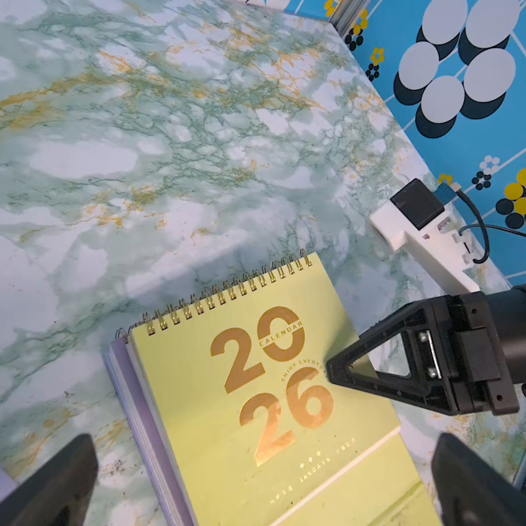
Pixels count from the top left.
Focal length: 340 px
Q1. Approach-axis distance from fingertips to the yellow-green calendar at (311, 505), please.
A1. 2.8 inches

Q2. As seen by the hand camera, should the hand move up or down to line up on the yellow-green calendar at (311, 505)?
A2. down

Q3. Align with the yellow-green calendar at (311, 505): left or right?
A3. right

